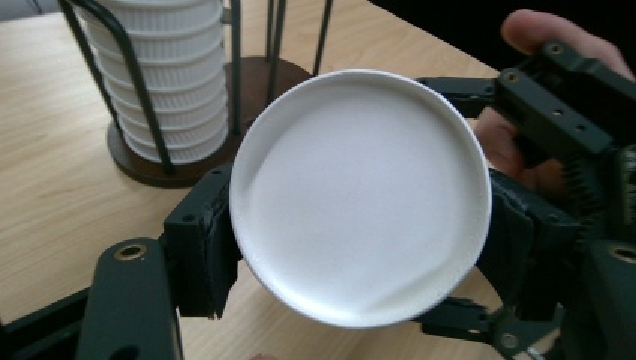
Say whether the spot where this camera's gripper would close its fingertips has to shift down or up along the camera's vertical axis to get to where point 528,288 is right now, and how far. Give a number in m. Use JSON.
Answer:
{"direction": "down", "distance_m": 0.017}

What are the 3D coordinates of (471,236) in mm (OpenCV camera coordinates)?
(36, 13, 76)

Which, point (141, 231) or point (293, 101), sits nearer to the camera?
point (293, 101)

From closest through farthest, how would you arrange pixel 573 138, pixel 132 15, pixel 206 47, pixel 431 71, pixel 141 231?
pixel 573 138
pixel 132 15
pixel 206 47
pixel 141 231
pixel 431 71

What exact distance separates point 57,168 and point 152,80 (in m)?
0.12

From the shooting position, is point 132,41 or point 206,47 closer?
point 132,41

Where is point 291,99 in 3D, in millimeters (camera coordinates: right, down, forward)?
(-6, -19, 78)

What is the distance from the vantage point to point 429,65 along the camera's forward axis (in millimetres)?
441

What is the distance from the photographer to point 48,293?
185 mm

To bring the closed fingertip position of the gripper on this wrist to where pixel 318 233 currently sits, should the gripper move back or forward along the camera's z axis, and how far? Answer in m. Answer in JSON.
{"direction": "back", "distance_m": 0.032}

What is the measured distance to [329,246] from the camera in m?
0.08

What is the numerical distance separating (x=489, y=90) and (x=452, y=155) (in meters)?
0.08

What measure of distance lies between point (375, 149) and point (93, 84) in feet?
1.07

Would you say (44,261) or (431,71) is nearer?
(44,261)

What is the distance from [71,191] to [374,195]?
0.785ft

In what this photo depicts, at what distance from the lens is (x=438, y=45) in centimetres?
48.6

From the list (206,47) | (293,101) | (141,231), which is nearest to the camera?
(293,101)

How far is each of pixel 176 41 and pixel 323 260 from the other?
6.17 inches

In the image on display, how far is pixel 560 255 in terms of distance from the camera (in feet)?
0.23

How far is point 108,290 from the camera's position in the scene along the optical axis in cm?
5.7

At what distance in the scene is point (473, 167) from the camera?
7.8cm

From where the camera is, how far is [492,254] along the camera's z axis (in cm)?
8.5

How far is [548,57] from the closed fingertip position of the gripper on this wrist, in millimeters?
102

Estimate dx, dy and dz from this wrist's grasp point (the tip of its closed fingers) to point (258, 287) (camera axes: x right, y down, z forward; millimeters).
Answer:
(-47, 61, 94)

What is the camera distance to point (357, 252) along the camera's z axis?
80 mm

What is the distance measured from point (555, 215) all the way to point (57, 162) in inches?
11.84

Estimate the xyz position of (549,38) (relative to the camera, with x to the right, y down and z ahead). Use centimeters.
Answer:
(9.6, -5.9, 13.3)
